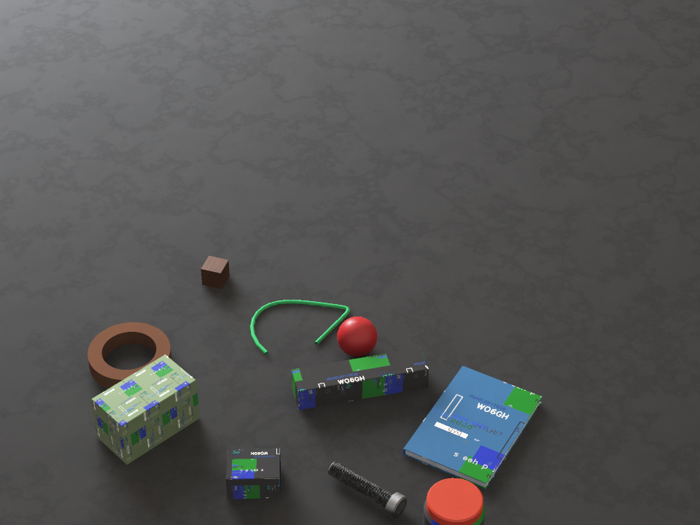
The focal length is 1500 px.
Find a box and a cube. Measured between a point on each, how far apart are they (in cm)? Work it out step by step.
Box: pixel (253, 473), depth: about 190.3 cm
Cube: pixel (215, 272), depth: about 220.7 cm
Offset in the image plane: about 26.5 cm
Depth offset = 220.7 - 190.3 = 30.4 cm
Total distance = sqrt(offset in the image plane^2 + depth offset^2) = sqrt(26.5^2 + 30.4^2) = 40.3 cm
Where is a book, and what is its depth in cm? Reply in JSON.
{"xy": [472, 426], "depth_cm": 200.2}
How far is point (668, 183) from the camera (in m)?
2.420
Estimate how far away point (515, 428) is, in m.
2.000
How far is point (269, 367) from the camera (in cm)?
210.3
